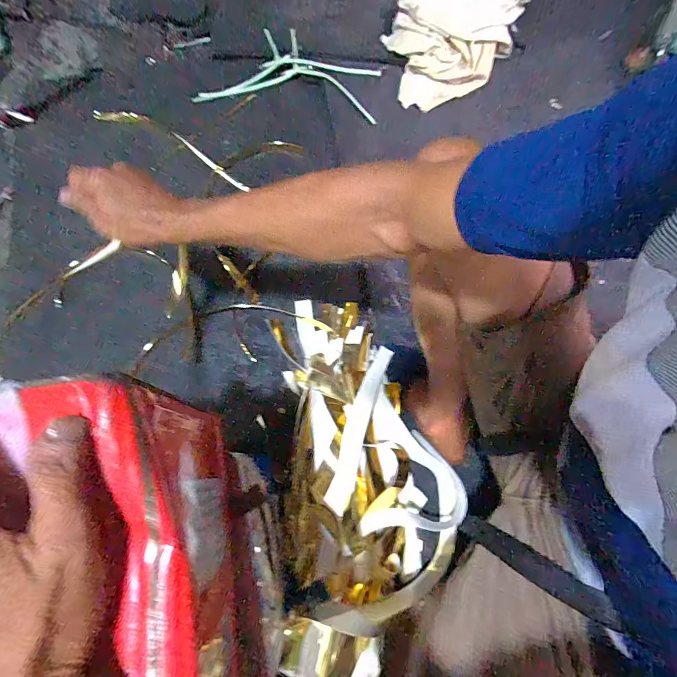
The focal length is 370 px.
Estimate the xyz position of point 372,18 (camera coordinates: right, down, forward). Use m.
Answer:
(0.072, -0.676, 0.779)

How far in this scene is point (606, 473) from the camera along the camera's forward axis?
240mm

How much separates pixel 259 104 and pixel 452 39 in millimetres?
426

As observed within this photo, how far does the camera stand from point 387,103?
0.761 m

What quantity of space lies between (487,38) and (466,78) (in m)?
0.078

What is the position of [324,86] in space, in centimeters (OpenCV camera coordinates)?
(-2.9, -50.6, 74.2)

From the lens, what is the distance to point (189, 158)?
0.775 metres

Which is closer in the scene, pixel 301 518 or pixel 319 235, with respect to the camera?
pixel 319 235

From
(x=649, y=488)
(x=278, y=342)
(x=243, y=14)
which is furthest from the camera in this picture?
(x=243, y=14)

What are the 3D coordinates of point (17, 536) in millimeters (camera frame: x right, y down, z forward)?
(-131, 81, 151)

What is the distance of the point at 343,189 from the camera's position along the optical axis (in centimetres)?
30.9

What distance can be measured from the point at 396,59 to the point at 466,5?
6.50 inches

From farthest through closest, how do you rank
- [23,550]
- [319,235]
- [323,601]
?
1. [323,601]
2. [319,235]
3. [23,550]

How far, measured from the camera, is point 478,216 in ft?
0.797

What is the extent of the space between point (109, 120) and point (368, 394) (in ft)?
2.411

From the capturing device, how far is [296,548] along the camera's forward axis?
52.5 cm

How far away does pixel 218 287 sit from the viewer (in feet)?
2.211

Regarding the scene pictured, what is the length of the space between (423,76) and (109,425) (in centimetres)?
89.1

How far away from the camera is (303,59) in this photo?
0.765m

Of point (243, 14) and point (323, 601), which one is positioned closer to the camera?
point (323, 601)

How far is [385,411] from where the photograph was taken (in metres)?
0.599

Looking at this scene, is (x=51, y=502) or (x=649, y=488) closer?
(x=51, y=502)

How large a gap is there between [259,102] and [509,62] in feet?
1.794
